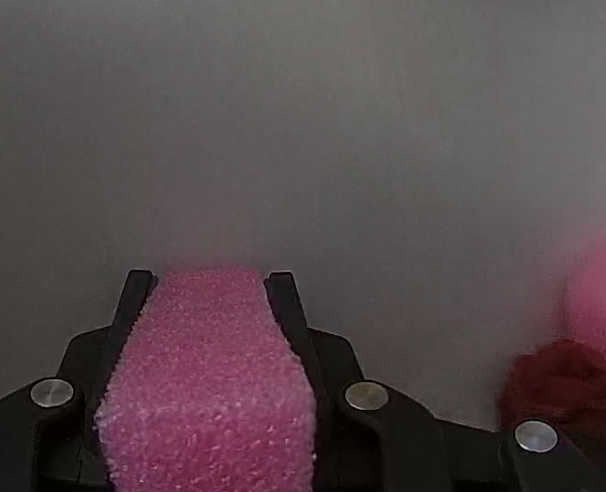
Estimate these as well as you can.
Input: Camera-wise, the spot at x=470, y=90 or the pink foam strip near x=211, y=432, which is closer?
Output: pink foam strip near x=211, y=432
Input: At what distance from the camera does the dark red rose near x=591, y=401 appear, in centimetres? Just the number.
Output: 12.6
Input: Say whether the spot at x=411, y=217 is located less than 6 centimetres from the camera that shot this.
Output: no
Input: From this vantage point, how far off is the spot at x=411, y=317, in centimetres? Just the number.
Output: 13.0
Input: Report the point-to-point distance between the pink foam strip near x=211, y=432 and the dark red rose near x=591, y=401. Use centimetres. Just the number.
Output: 10.5
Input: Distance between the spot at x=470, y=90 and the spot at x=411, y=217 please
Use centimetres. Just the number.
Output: 3.2
